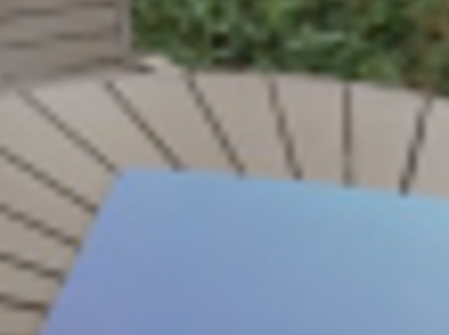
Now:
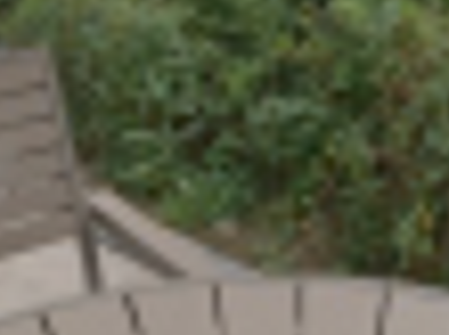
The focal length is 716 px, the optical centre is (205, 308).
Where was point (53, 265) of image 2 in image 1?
hidden
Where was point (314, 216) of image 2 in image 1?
hidden
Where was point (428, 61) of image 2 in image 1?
out of view
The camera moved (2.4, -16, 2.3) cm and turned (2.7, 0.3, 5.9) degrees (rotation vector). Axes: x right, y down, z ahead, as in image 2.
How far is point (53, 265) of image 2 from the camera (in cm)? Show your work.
Same point in image 1: hidden, so can't triangulate
Estimated depth ≈ 221.5 cm
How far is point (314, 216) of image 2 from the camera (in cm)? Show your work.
Same point in image 1: hidden, so can't triangulate
Estimated depth ≈ 205.7 cm
